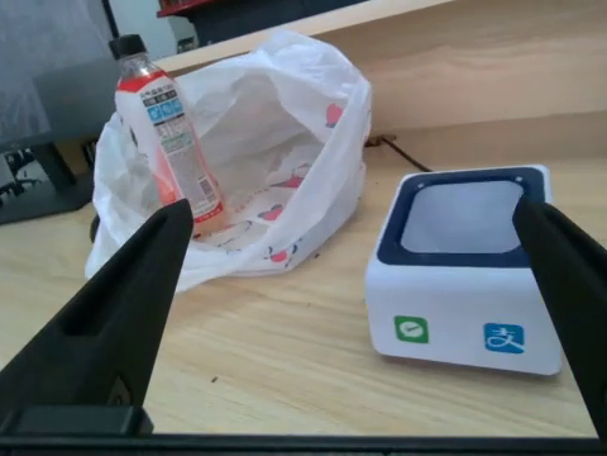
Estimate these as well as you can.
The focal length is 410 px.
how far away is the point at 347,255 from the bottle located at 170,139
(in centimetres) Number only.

22

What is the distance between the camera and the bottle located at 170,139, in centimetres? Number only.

43

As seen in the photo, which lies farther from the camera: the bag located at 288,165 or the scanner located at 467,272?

bag

